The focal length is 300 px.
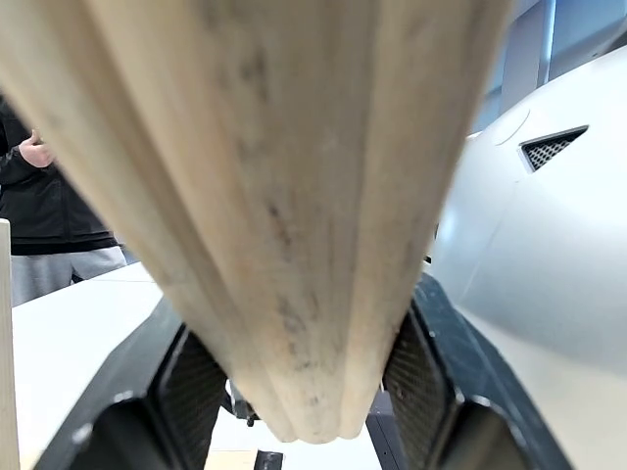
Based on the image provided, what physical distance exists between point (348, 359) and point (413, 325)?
0.018 m

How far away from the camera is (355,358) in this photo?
0.232 feet

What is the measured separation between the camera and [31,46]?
3.01 inches

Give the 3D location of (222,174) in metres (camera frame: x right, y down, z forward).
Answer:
(-0.025, -0.021, 0.081)

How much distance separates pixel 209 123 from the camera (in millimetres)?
78

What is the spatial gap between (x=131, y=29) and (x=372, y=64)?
0.197 ft

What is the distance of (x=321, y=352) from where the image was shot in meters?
0.068

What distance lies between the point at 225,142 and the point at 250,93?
14mm

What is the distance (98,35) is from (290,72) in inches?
1.94

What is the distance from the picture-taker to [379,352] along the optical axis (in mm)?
71

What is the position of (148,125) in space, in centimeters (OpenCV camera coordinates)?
(-4.4, -3.4, 8.0)

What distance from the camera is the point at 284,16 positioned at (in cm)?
6.9

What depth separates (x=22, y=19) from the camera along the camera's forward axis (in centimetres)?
7.4

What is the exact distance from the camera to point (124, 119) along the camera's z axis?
0.261ft

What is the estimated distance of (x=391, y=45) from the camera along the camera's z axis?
73mm

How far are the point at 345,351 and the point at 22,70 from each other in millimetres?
113

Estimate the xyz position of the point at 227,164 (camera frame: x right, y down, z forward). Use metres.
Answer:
(-0.023, -0.023, 0.080)

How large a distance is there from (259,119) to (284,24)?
2.2 centimetres
